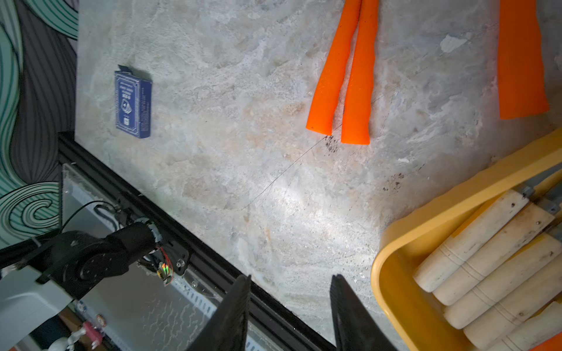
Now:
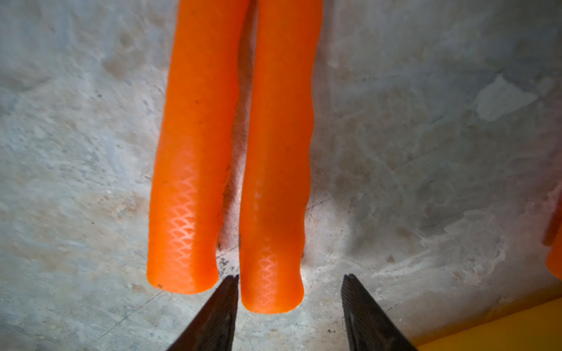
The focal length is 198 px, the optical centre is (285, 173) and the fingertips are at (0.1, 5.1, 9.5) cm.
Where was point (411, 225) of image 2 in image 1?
[423, 107]
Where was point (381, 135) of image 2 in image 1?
[402, 64]
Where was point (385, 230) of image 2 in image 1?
[410, 111]
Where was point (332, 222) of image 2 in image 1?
[384, 109]
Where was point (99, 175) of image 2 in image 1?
[291, 95]
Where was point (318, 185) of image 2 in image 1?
[377, 90]
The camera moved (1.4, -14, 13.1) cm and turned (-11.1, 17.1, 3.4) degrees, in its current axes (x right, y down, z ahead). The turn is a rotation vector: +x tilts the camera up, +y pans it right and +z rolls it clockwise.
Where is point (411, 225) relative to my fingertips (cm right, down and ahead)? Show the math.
Same point in image 1: (423, 107)
Lens distortion: small, but non-square pixels can throw off triangulation
Depth: about 9.7 cm
Right of the camera: about 6.1 cm
Down from the camera: about 2.4 cm
From the fingertips = (right, down, depth) - fingertips = (6.1, 2.4, 9.7) - (0.1, 5.1, 9.5) = (6.0, -2.7, 0.2) cm
Would closing now pinch that exact spot? no
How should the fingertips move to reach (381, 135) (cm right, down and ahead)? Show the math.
Same point in image 1: (402, 64)
Lens distortion: small, but non-square pixels can throw off triangulation
Depth: about 7.9 cm
Right of the camera = (x - centre x) * depth / focal length = (381 - 285) * 7.9 / 198 = 3.8 cm
Down from the camera = (y - centre y) * depth / focal length = (135 - 173) * 7.9 / 198 = -1.5 cm
From the fingertips = (right, down, depth) - fingertips = (3.8, -1.5, 7.9) - (0.1, 5.1, 9.5) = (3.7, -6.6, -1.6) cm
Would closing now pinch that exact spot? no
